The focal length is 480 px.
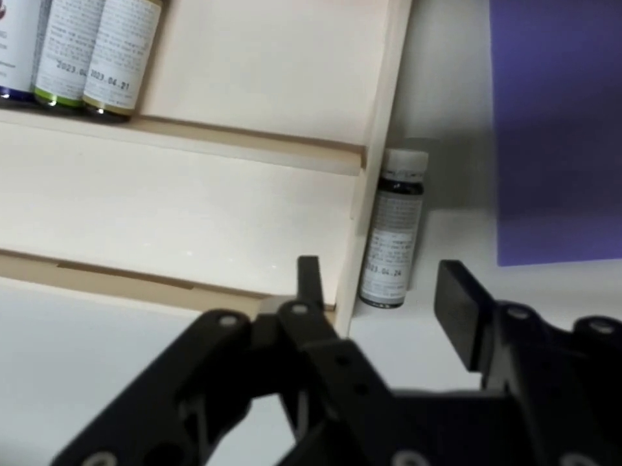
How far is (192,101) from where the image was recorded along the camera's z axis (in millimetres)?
240

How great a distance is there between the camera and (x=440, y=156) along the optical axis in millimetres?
237

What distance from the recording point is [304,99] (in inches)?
9.24

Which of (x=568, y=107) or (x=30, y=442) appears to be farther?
(x=30, y=442)

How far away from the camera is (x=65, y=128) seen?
0.23 metres

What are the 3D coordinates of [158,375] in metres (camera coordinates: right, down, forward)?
(-0.031, 0.029, 0.097)

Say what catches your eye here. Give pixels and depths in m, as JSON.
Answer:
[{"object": "pale table", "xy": [8, 369], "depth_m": 0.289}, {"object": "white cap", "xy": [405, 162], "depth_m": 0.222}, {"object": "light-wood tray", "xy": [386, 85], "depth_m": 0.210}]

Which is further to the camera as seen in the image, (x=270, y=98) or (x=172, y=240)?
(x=172, y=240)

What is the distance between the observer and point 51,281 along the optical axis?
25.4 centimetres

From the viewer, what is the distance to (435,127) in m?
0.23

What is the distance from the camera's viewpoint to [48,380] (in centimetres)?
28.8

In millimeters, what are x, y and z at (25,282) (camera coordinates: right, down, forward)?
(-154, 27, 251)

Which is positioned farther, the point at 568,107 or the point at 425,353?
the point at 425,353

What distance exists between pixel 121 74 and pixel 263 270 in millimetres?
120

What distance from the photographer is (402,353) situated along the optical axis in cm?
26.6

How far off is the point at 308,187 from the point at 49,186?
0.14 metres

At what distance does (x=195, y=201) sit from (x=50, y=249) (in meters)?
0.09

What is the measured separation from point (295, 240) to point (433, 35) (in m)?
0.12
